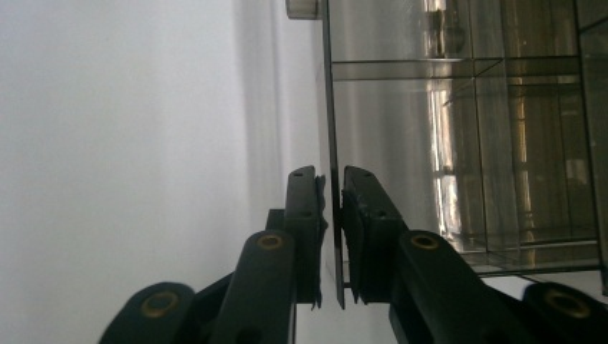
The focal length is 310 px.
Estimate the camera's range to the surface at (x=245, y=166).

It's roughly 14.9cm from the lens.

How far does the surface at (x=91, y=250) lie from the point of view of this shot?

I'd estimate 13.9cm.

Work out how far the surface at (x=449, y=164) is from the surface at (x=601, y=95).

Looks like 7.5cm.

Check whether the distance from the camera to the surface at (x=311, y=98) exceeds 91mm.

Yes.

